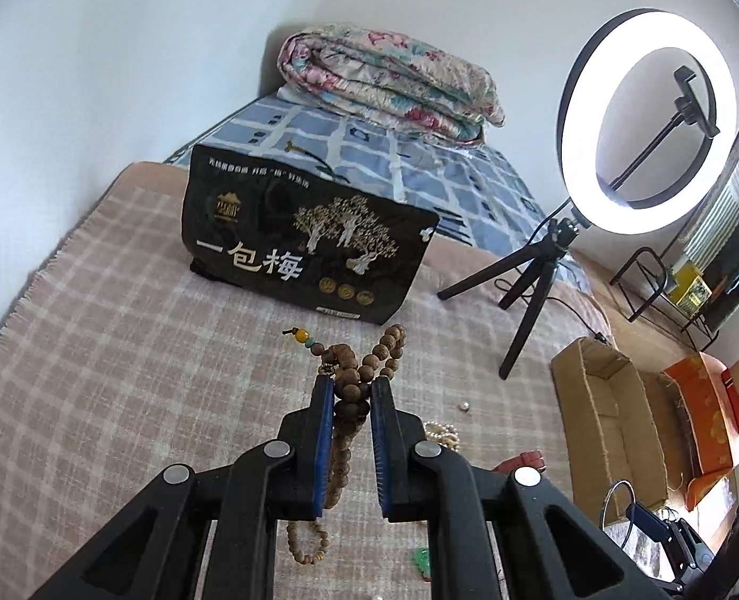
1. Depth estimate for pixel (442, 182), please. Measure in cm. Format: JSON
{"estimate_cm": 78.5}
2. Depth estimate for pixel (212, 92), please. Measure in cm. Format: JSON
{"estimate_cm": 56.4}
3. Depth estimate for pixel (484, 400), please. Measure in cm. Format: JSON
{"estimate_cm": 34.3}
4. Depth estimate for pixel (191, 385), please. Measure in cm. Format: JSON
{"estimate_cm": 24.4}
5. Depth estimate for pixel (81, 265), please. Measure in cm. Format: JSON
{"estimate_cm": 26.4}
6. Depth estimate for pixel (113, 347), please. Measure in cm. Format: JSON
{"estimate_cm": 23.1}
